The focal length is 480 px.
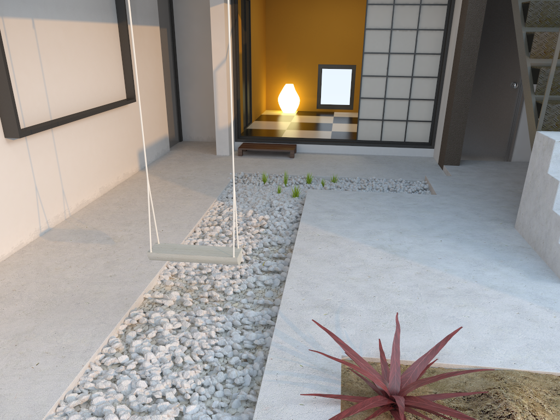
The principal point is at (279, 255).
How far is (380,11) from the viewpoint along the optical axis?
562 centimetres

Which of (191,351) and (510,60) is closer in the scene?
(191,351)

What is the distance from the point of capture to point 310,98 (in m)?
8.69

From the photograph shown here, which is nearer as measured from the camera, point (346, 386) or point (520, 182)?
point (346, 386)

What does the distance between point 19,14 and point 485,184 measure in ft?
13.7

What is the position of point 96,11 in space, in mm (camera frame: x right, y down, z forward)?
(-1593, -2122, 4192)

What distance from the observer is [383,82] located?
5.93 metres

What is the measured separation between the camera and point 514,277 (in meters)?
2.94

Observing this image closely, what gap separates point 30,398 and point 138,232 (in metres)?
1.86

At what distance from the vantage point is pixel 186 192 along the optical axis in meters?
4.65

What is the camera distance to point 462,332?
238 centimetres

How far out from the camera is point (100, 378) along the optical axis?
86.4 inches

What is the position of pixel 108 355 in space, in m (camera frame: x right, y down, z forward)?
(-0.84, 0.49, 2.36)

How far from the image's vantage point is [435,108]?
235 inches

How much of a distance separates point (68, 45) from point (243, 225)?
1.96 meters

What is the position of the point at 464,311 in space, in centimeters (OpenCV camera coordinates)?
(98, 30, 257)

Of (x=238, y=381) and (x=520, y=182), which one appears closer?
(x=238, y=381)

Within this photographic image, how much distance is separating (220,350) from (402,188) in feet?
10.2

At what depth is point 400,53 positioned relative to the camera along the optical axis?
227 inches

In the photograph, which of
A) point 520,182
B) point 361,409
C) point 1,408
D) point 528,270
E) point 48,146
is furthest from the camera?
point 520,182

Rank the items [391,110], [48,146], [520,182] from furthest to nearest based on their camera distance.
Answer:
[391,110] > [520,182] > [48,146]

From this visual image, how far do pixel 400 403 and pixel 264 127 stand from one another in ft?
20.0

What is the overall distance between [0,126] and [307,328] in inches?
93.9
